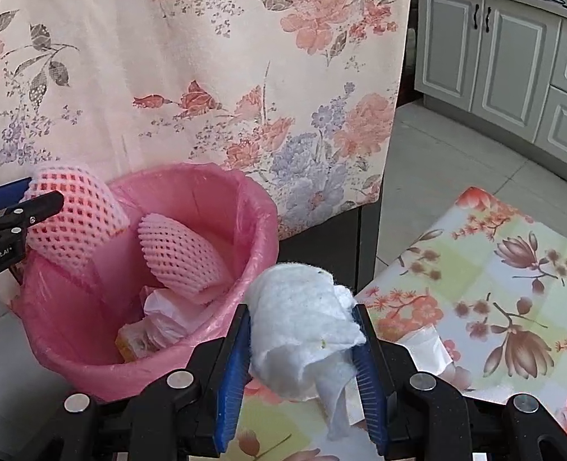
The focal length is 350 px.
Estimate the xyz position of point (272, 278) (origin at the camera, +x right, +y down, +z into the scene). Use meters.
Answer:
(-0.004, 0.016, 0.113)

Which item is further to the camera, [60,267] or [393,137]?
[393,137]

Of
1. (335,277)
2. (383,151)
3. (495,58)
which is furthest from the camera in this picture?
(495,58)

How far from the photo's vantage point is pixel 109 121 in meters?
0.330

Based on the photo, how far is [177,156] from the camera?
398 mm

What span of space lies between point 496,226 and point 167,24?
1.351 feet

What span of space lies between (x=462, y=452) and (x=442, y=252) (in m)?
0.300

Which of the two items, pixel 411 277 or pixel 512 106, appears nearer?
pixel 411 277

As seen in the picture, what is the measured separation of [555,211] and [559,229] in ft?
0.358

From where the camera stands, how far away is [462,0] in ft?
3.921

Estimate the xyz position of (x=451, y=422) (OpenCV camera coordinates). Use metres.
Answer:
(0.033, 0.039, 0.056)

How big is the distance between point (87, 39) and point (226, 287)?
0.295m

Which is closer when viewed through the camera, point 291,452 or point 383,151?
point 291,452

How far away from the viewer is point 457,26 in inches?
51.40

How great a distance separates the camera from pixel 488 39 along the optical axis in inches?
47.49

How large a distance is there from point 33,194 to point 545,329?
0.459 m

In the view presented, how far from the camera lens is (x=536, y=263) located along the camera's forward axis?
290 millimetres

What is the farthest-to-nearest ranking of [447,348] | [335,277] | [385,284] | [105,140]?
[335,277]
[105,140]
[385,284]
[447,348]

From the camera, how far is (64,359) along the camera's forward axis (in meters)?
0.198

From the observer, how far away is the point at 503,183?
1.274 meters

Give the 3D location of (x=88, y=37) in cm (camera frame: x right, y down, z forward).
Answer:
(-19.5, -19.0, 26.4)

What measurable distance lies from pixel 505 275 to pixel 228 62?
1.201 feet

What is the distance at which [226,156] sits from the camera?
42.0cm
